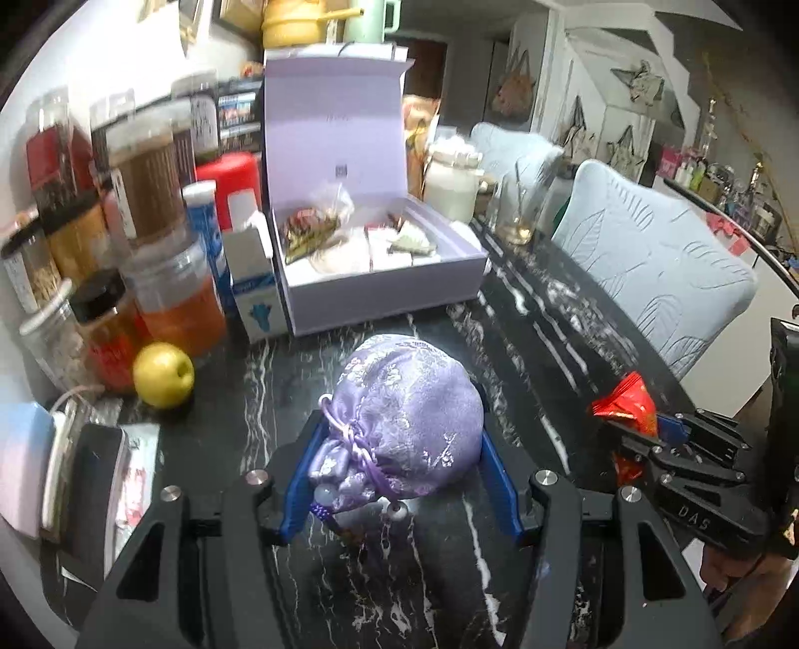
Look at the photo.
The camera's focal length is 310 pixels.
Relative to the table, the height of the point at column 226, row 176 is 5.4 in.
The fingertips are 3.7 in off the table.
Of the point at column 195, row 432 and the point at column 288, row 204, the point at column 288, row 204 is higher.
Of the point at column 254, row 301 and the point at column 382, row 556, the point at column 254, row 301 is higher.
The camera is 8.2 in above the table.
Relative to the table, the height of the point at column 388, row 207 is 1.4 in.
